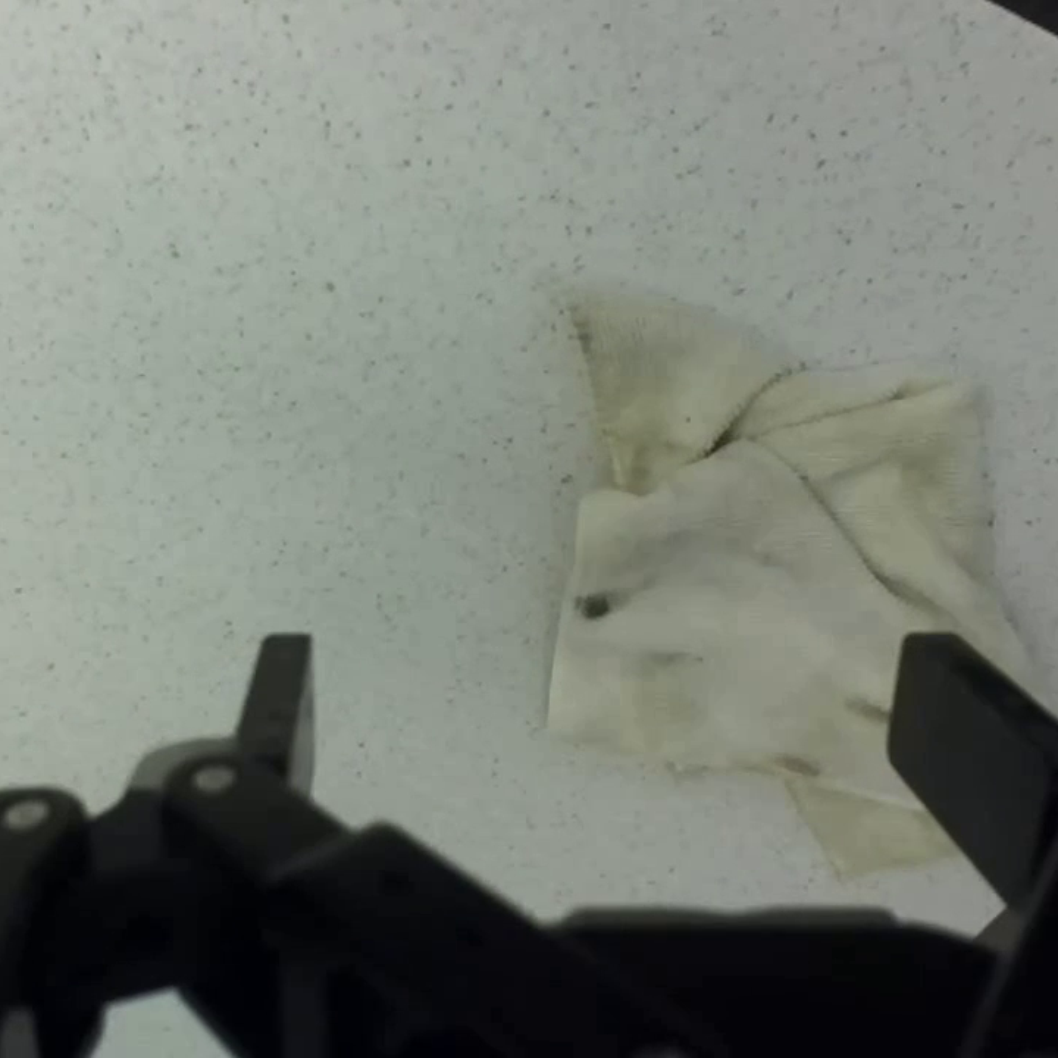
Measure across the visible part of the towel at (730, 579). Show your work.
Actual size ≈ 14.3 cm
Opposite edges: (570, 573), (998, 591)
Size in the image = √((998 - 570)² + (591 - 573)²) = 428 px
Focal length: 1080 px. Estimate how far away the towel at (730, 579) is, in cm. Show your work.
Depth = focal length × actual size / size in the image = 1080 × 14.3 / 428 = 36.1 cm
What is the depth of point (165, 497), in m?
0.377
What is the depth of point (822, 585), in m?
0.362
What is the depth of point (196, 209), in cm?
32.9
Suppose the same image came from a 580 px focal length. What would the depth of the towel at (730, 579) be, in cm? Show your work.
Depth = focal length × actual size / size in the image = 580 × 14.3 / 428 = 19.4 cm
